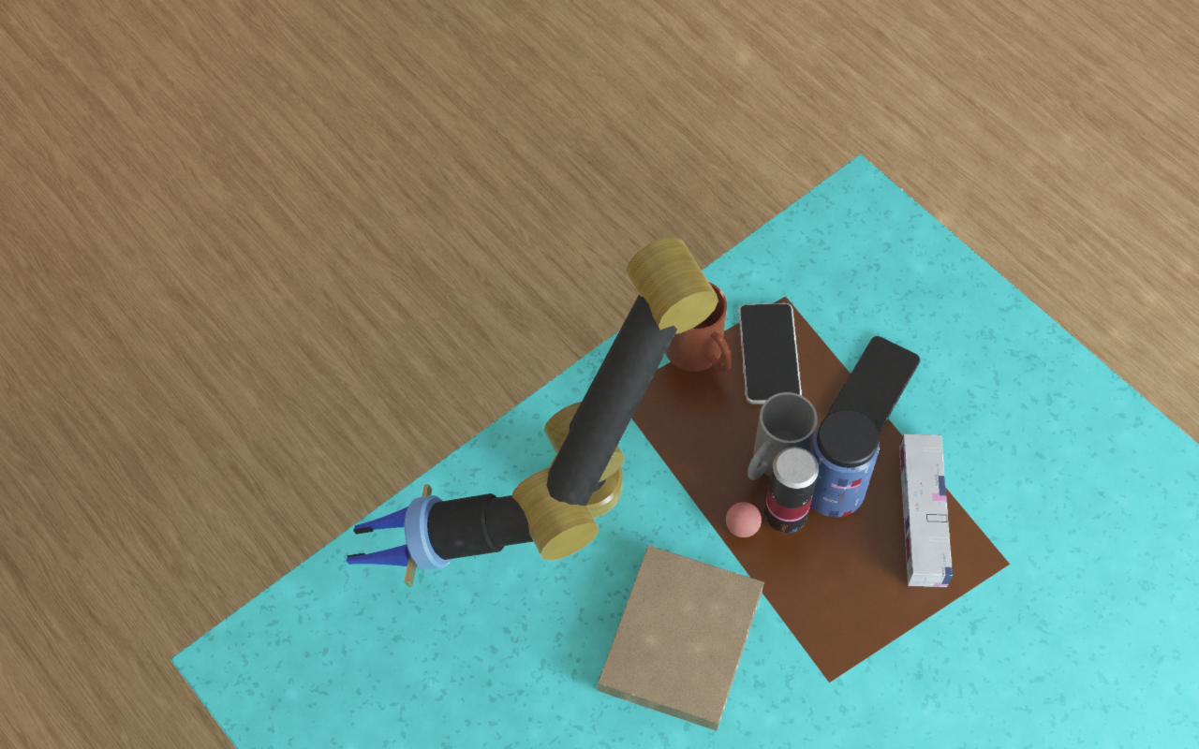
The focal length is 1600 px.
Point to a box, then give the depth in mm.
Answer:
(681,638), 1855 mm

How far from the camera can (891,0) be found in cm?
317.0

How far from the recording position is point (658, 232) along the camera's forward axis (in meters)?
2.900

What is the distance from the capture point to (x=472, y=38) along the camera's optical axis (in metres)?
3.131

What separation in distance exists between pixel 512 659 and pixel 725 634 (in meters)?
0.251

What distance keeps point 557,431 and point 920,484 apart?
1.473ft

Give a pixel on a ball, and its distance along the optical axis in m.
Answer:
(743, 520), 1.916 m

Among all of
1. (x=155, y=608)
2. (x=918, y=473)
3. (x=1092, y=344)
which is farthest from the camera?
(x=1092, y=344)

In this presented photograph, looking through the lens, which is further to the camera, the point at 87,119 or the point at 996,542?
the point at 87,119

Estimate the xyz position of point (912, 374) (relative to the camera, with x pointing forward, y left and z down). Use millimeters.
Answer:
(2052, -402, -1)

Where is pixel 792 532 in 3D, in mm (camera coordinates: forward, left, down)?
(1952, -236, 192)

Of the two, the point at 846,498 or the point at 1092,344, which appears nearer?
the point at 846,498

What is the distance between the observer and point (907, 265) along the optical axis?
2.143 meters

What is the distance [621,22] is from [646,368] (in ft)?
5.341

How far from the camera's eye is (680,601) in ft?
6.160

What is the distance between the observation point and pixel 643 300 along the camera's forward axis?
5.452 ft

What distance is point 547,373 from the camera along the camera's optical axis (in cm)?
275.8

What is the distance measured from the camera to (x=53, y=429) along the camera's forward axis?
2.713m

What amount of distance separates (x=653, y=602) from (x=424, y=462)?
2.891ft
